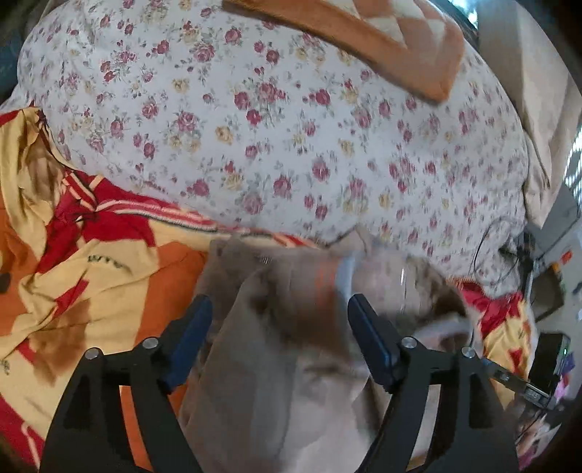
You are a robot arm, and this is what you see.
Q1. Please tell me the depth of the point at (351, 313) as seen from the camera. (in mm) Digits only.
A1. 102

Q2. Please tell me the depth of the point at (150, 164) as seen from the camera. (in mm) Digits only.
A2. 266

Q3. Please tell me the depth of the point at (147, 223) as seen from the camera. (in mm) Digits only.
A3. 264

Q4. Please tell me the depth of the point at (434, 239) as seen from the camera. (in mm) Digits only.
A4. 384

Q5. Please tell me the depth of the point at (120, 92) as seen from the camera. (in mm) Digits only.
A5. 218

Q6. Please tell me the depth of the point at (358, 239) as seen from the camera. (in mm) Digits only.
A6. 322

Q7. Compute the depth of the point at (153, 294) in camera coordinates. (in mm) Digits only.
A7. 212

